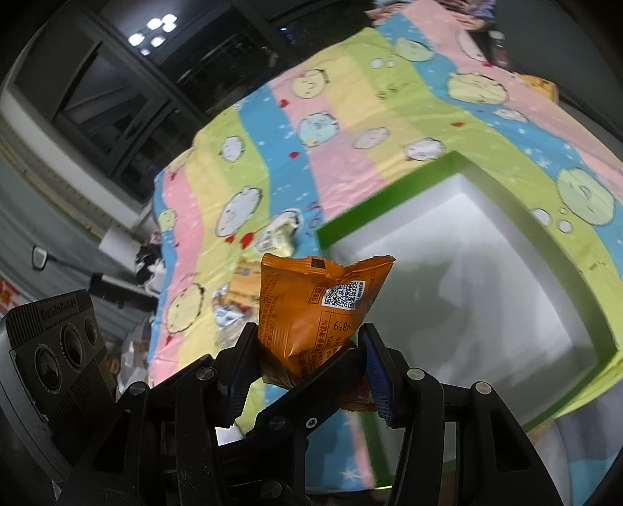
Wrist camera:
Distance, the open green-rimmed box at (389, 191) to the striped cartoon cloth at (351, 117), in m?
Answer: 0.386 meters
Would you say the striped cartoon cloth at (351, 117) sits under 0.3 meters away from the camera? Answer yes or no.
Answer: No
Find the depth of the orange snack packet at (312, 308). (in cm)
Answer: 10.0 centimeters
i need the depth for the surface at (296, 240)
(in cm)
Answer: 40.2 centimeters
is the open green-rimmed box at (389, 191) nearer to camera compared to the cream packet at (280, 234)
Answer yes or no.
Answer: Yes
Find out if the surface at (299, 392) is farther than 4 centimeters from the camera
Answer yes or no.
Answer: Yes
